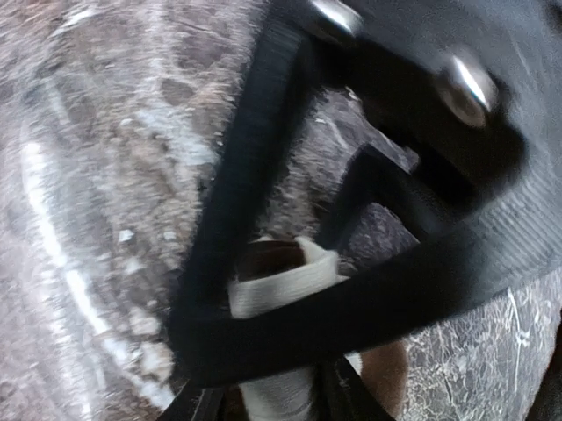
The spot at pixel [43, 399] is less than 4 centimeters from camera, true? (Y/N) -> N.
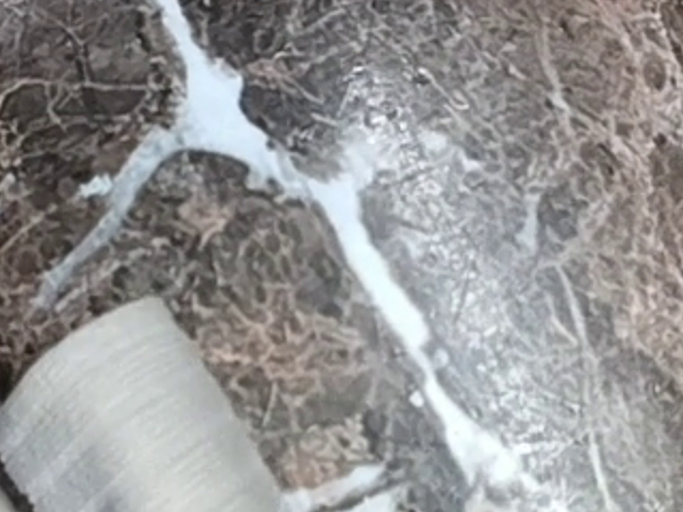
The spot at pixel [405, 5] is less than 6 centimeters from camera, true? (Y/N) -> N.
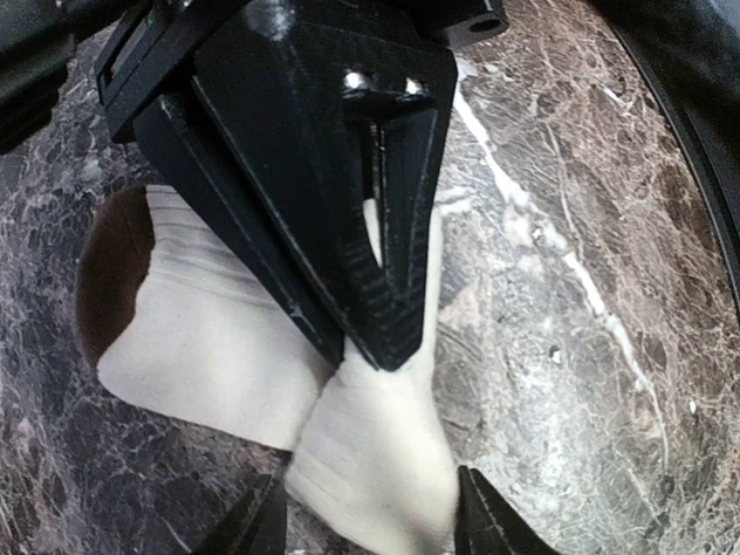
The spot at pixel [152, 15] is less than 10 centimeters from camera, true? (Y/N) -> Y.
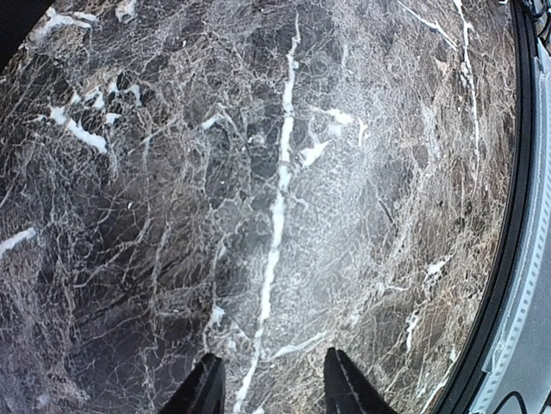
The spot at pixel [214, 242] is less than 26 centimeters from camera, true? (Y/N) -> Y.
